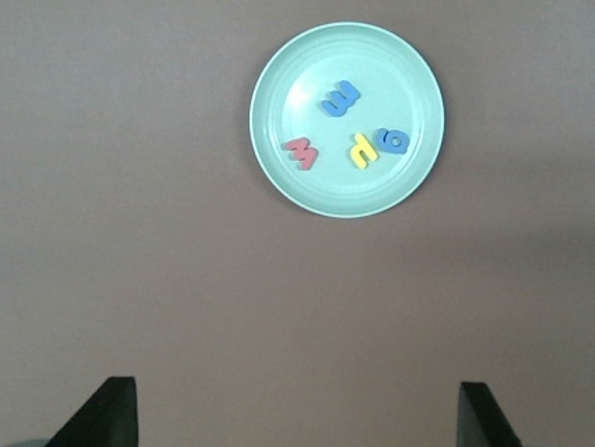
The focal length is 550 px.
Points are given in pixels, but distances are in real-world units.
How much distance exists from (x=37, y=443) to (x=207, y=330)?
256mm

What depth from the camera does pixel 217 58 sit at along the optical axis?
1.895 ft

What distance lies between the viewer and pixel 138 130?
0.601 meters

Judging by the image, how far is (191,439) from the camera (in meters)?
0.676

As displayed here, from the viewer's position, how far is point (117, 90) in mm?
593

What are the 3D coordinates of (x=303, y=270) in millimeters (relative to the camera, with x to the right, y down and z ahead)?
(8, 52, 620)

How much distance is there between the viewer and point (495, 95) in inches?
22.12

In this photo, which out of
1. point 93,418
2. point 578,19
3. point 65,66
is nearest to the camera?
point 93,418

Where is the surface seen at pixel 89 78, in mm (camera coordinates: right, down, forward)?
(-222, -156, 593)

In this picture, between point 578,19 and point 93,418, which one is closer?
point 93,418

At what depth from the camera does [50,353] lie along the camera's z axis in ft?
2.182

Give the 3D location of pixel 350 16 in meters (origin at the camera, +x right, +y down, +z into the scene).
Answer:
(0.055, -0.216, 0.557)

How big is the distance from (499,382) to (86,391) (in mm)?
488

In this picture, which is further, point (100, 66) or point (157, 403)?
point (157, 403)

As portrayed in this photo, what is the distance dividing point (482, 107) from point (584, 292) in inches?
9.49

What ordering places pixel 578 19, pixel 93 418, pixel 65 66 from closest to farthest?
pixel 93 418, pixel 578 19, pixel 65 66

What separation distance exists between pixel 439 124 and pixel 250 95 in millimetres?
201

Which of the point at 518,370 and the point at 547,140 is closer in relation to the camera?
the point at 547,140

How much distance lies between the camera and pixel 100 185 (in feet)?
2.025

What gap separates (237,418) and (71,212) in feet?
1.007

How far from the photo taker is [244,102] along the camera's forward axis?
1.919ft

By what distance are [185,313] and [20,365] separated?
21.1cm

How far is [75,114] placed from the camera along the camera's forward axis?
602 mm
